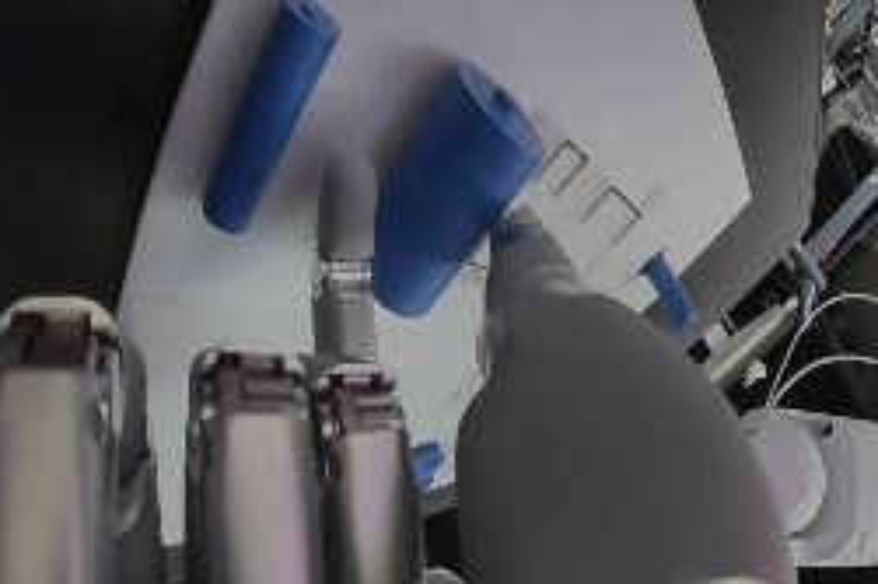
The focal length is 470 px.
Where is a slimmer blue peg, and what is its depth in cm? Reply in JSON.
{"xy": [271, 110], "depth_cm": 10.5}
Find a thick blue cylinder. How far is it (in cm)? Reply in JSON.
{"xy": [439, 187], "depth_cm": 12.9}
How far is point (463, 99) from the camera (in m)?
0.12
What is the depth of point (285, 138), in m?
0.11
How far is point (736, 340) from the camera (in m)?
1.40
